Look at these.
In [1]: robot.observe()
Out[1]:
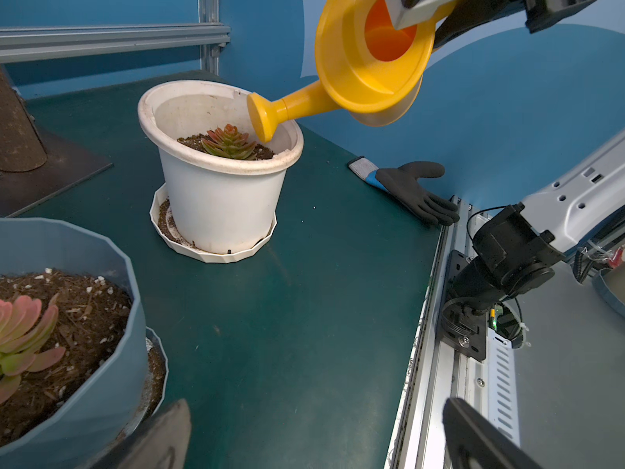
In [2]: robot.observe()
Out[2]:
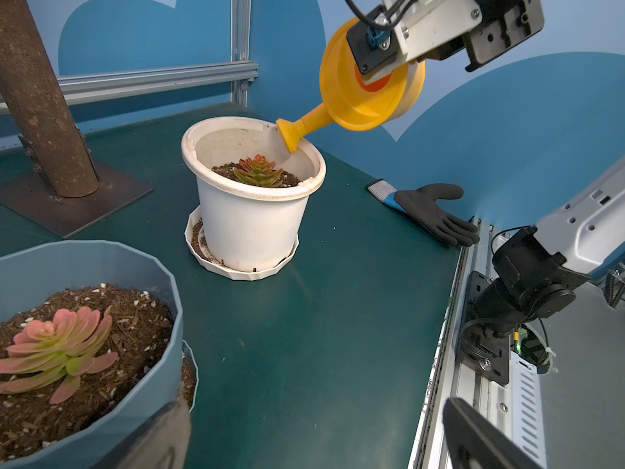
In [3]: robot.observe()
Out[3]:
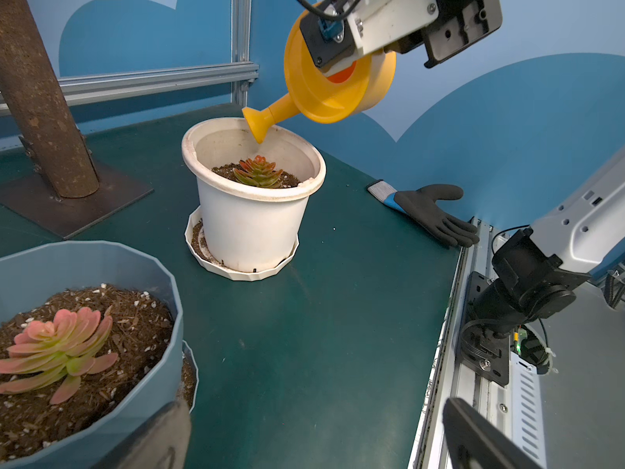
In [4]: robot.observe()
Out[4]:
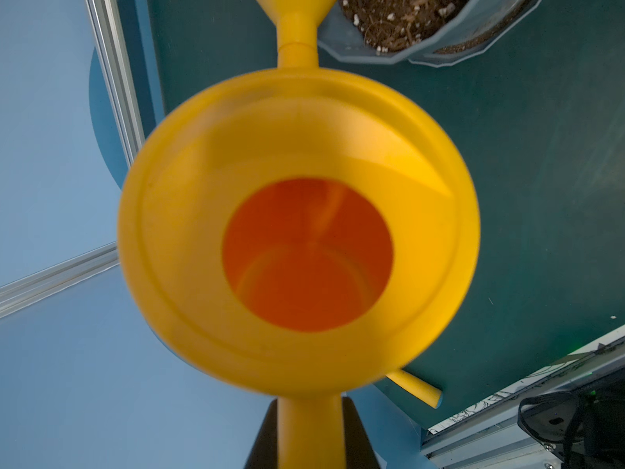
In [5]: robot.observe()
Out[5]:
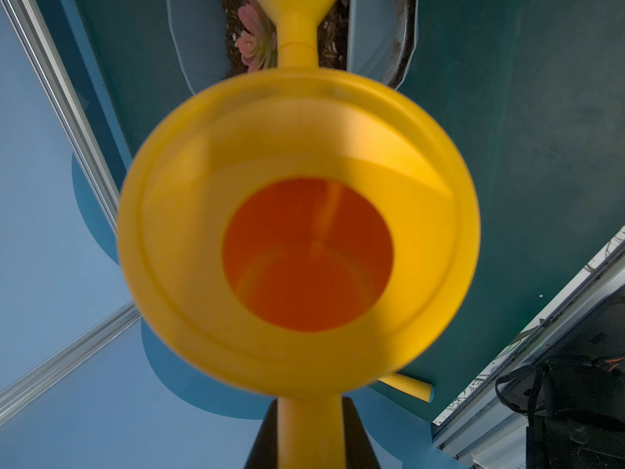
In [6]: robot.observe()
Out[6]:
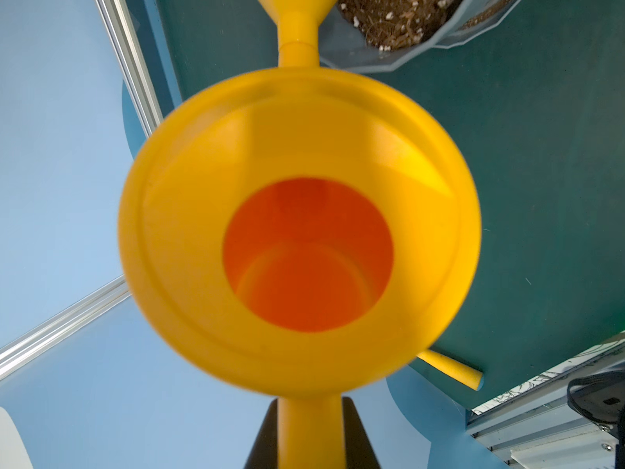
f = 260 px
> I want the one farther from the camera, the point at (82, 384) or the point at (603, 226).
the point at (82, 384)
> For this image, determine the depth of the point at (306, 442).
5.0 centimetres
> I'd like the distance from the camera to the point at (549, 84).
20.2 centimetres
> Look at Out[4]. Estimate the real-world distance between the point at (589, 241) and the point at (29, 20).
67.0 centimetres
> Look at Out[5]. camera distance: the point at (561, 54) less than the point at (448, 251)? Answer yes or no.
no
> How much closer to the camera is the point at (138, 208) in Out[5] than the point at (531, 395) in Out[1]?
27.0 centimetres
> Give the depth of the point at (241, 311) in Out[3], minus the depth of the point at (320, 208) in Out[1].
-14.2 centimetres
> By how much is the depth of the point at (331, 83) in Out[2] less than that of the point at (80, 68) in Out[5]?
14.7 centimetres
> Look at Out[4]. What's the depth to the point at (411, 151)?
6.8 centimetres
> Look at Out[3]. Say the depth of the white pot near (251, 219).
29.4 centimetres
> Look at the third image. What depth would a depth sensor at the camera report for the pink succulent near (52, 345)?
16.5 centimetres
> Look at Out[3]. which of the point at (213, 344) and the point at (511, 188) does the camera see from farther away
the point at (511, 188)
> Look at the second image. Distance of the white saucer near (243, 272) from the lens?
34.3 centimetres
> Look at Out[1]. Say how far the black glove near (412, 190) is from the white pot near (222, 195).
39.7 centimetres
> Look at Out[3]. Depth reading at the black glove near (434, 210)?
54.3 centimetres
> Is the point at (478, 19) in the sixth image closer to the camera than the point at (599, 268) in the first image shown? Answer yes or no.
yes
